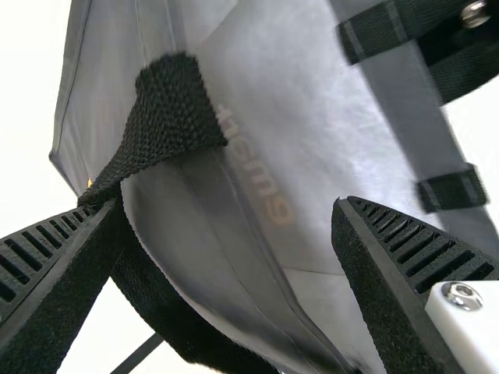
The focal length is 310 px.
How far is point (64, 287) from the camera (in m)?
0.075
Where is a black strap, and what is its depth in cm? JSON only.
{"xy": [460, 190], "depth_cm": 19.2}
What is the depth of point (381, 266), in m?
0.077
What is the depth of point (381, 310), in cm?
7.5
